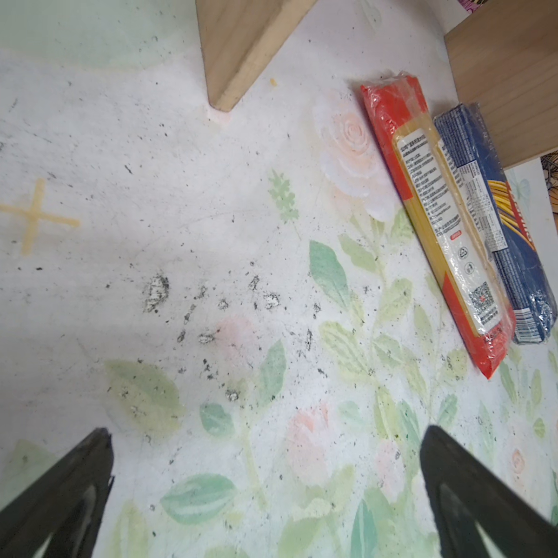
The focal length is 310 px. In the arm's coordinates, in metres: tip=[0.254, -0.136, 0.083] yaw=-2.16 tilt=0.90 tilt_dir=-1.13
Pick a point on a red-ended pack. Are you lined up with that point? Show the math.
Red-ended pack: pixel (415, 152)
Going straight down, the gripper lands at: (184, 416)
Error right in the image: about 0.186 m
Error up in the image: about 0.191 m
Image right, in the arm's axes = (cos(yaw), sin(yaw)) = (cos(-2.16), sin(-2.16)) = (-0.556, -0.831)
Image up, in the arm's axes = (-sin(yaw), cos(yaw)) = (0.831, -0.556)
Move = error right * image right + error up * image up = 0.186 * (-0.556, -0.831) + 0.191 * (0.831, -0.556) = (0.055, -0.261) m
New position = tip + move = (0.254, -0.136) + (0.055, -0.261) = (0.309, -0.397) m
Distance to move = sqrt(0.055^2 + (-0.261)^2) = 0.267 m
Lined up (within 0.02 m)? 0.267 >= 0.02, so no
